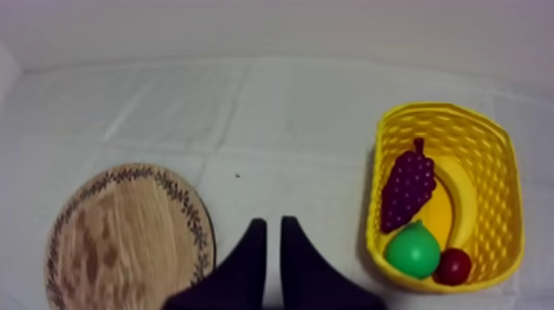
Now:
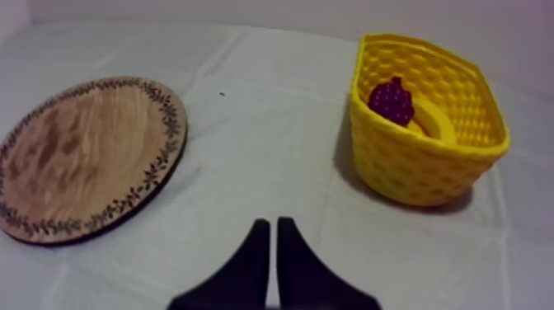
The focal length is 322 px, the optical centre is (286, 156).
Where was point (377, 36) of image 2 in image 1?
[396, 111]
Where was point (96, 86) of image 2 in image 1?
[111, 179]
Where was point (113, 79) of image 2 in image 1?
[125, 168]
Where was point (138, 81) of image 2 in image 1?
[151, 170]
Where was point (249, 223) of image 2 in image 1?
out of view
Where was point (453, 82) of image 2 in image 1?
[479, 140]
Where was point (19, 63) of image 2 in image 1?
[27, 138]
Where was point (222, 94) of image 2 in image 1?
[236, 176]
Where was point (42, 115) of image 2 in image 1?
[70, 219]
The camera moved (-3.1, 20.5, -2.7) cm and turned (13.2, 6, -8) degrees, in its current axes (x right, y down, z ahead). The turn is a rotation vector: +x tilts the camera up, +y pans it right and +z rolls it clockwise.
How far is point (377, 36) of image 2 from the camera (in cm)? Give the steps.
Same point in image 1: (396, 111)
Lens distortion: too large to triangulate
Depth by eye ≈ 39.2 cm
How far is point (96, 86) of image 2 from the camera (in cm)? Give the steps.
Same point in image 1: (111, 179)
Lens distortion: too large to triangulate
Depth by eye ≈ 44.2 cm
